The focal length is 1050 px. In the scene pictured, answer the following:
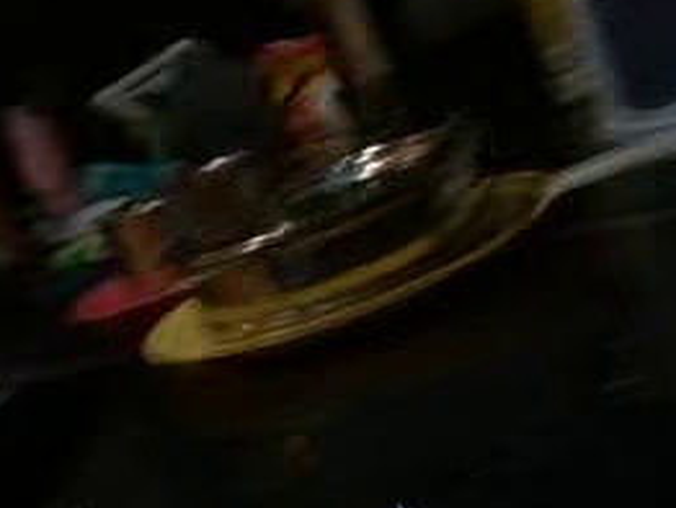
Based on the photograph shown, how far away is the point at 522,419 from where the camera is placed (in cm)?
30.8

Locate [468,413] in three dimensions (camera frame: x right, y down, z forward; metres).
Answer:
(0.039, 0.049, 0.328)

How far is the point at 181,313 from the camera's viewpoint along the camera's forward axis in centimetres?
57.8

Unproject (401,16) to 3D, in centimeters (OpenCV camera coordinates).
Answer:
(4.5, -18.6, 87.1)

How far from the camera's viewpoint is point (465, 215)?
502 millimetres

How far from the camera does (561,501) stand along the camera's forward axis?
0.249m

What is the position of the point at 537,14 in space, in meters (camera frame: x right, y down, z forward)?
(0.151, -0.186, 0.884)

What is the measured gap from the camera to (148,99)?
143.2cm

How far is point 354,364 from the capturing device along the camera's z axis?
1.369ft

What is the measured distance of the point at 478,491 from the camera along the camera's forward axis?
0.888 ft

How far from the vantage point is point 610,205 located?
503mm

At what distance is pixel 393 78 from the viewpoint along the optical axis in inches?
34.82
